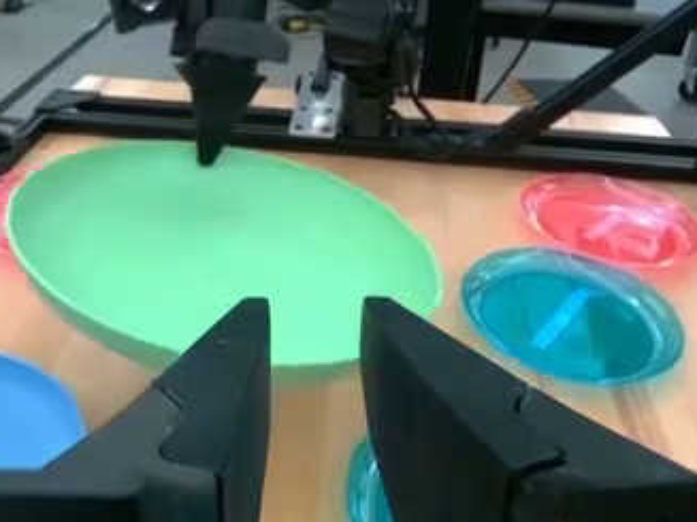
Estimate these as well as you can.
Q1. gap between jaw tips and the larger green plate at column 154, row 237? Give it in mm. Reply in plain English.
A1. Approximately 353 mm.

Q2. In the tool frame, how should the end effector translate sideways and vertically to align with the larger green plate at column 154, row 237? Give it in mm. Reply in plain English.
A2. Move 76 mm left and 110 mm down.

